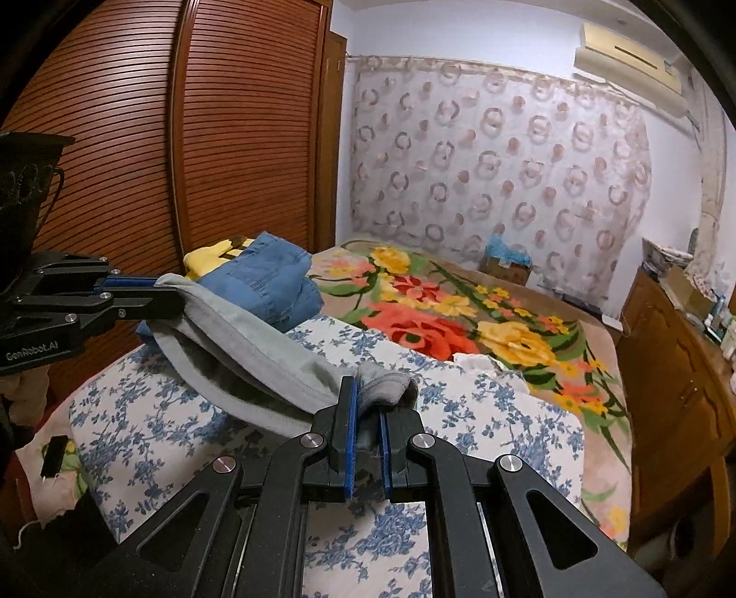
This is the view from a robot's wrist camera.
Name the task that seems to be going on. Handling or folding laundry on a bed.
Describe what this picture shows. Black robotic grippers hold a grey piece of fabric over a bed with a blue-and-white floral cloth and a colourful flowered blanket, in a bedroom with louvred wooden doors, a patterned curtain and an air conditioner.
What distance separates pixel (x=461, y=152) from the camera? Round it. 161 cm.
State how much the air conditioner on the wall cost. The photo can't show what the air conditioner cost.
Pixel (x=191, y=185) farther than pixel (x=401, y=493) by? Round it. 63 cm.
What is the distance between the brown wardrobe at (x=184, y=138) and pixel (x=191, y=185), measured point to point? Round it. 15 cm.
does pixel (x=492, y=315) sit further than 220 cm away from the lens No.
